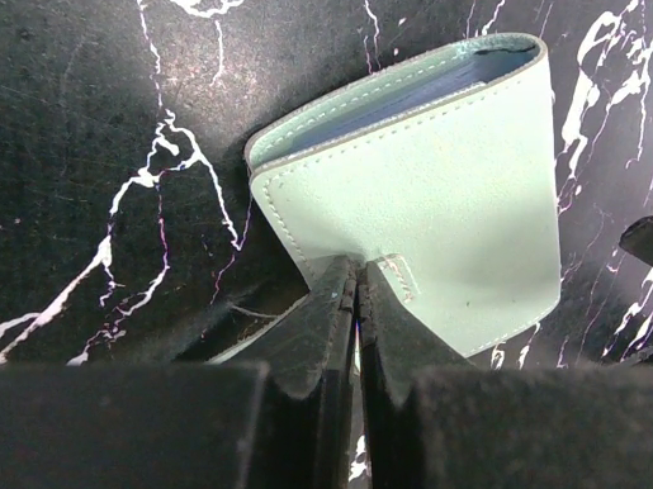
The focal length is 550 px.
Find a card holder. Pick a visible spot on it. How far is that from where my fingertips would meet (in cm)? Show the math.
Where the fingertips would meet: pixel (354, 267), depth ≈ 14.9 cm
Card holder: pixel (405, 167), depth ≈ 12.8 cm
Ahead = object depth - fingertip depth = 12.8 - 14.9 = -2.1 cm
Right of the fingertips ≈ 1.2 cm
Down from the fingertips ≈ -2.6 cm
Distance = √(ahead² + right² + down²) = √((-2.1)² + 1.2² + (-2.6)²) = 3.6 cm
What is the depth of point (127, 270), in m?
0.124
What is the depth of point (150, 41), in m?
0.105
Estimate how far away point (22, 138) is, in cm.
10.0
